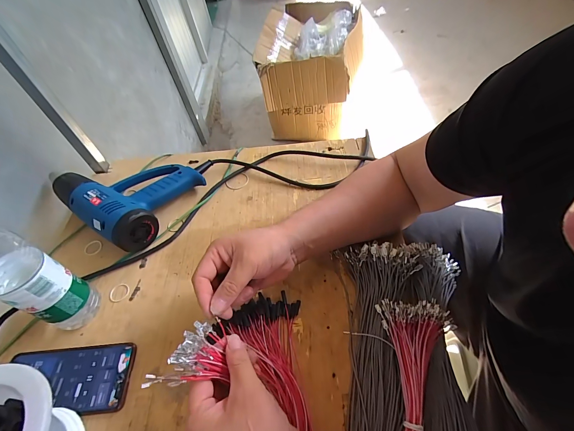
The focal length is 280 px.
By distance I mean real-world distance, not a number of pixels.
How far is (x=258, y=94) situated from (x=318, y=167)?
162.4 cm

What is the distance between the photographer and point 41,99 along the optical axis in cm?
47.3

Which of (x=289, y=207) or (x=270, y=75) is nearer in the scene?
(x=289, y=207)

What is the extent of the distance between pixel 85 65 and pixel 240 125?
101.2cm

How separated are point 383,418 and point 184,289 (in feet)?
1.010

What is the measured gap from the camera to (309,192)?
52.8 centimetres

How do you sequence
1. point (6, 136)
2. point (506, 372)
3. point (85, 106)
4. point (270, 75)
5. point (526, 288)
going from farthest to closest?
point (270, 75)
point (85, 106)
point (6, 136)
point (506, 372)
point (526, 288)

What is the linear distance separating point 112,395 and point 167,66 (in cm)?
116.8

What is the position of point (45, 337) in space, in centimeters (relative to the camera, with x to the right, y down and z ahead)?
(-34.1, 17.2, 39.7)

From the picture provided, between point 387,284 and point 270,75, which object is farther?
point 270,75

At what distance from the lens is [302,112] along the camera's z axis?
1.480 m

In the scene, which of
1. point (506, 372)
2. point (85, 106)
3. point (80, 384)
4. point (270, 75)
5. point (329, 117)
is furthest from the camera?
point (329, 117)

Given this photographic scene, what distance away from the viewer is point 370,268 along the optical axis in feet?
1.354

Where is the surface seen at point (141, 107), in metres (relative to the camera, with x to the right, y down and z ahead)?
(-0.495, -0.365, 0.957)

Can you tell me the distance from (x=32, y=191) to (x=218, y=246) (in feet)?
1.480

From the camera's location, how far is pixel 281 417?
0.242 metres

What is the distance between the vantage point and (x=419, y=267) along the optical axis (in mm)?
388

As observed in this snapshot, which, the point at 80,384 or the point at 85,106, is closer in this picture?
the point at 80,384

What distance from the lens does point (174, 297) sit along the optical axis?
16.66 inches

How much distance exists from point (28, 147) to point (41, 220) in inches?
5.46

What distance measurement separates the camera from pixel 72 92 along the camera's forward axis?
667 mm

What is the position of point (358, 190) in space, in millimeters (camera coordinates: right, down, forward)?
(102, -36, 402)

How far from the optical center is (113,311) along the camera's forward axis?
1.365 feet
